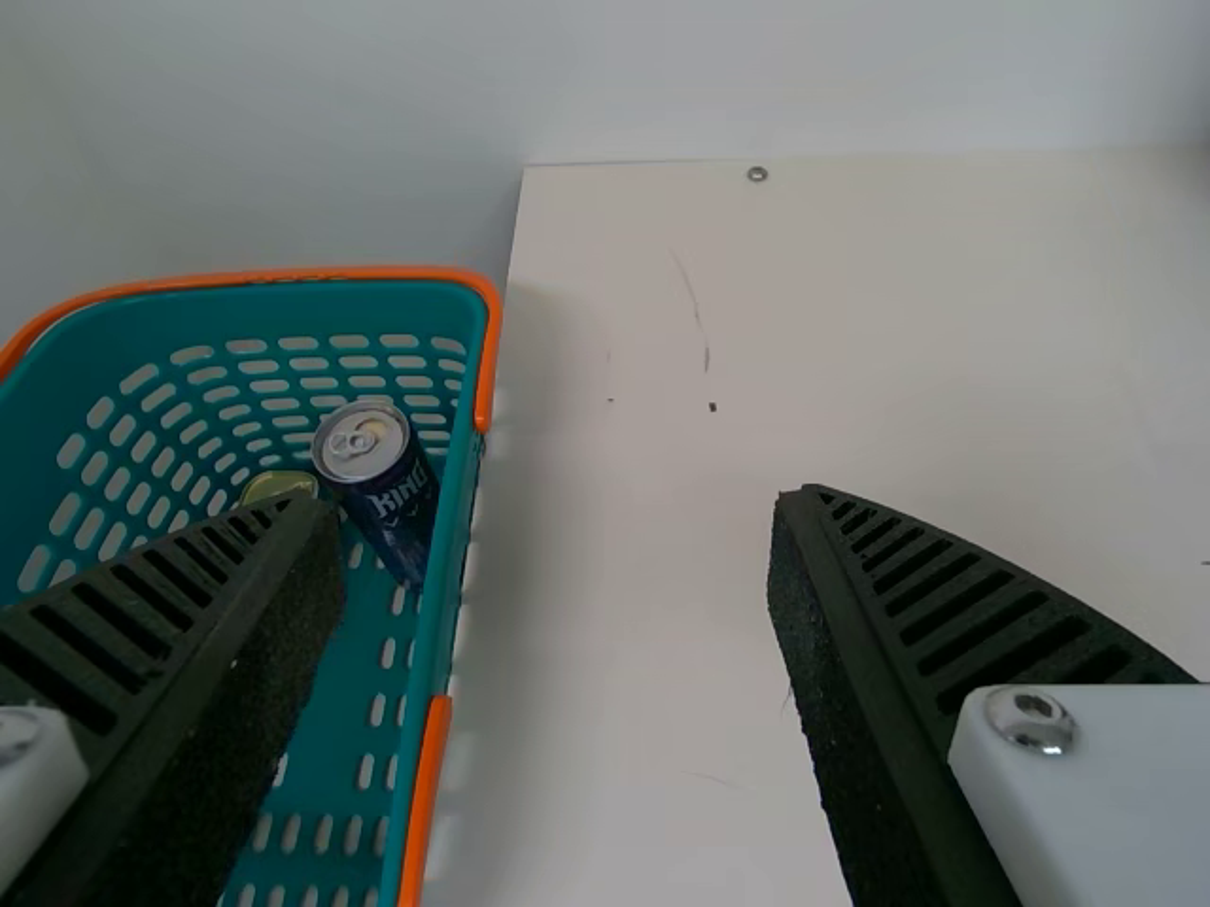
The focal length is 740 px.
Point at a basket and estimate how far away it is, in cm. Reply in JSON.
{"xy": [466, 473], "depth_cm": 33.8}
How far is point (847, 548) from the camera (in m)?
0.100
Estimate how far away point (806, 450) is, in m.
0.399
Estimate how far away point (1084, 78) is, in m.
0.478
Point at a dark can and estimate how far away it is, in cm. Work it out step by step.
Pixel: (388, 505)
Opposite edges: (350, 518), (426, 461)
Size in the image = √((426 - 350)² + (518 - 461)²) = 95 px
Actual size ≈ 5.4 cm
Distance from the camera = focal length × actual size / size in the image = 740 × 5.4 / 95 = 42.1 cm
